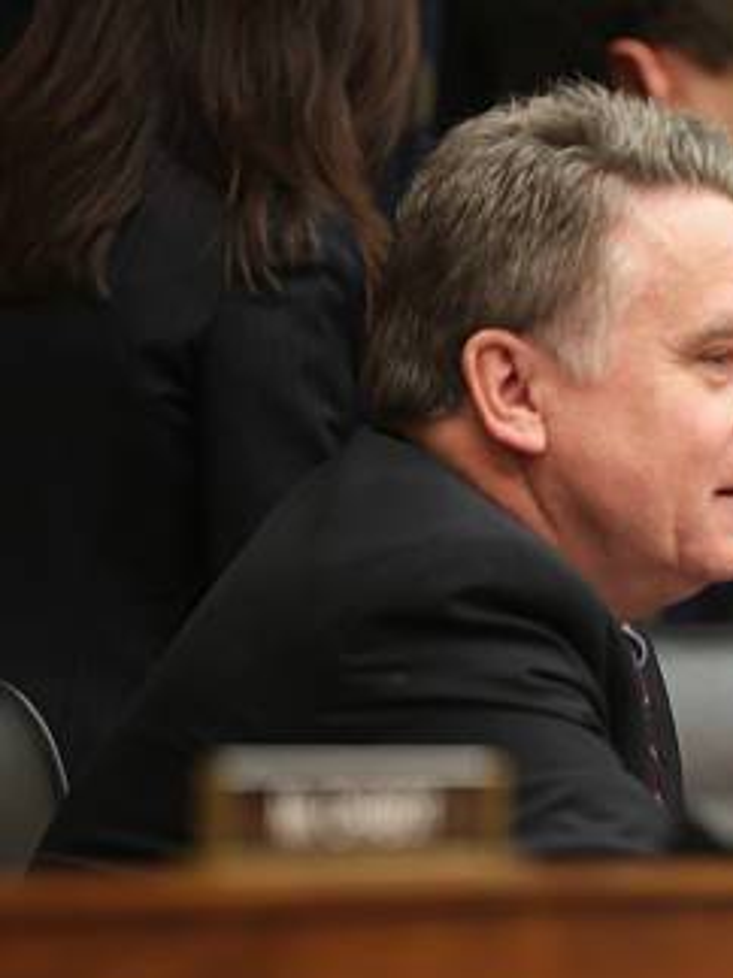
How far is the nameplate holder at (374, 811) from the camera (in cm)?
250.3
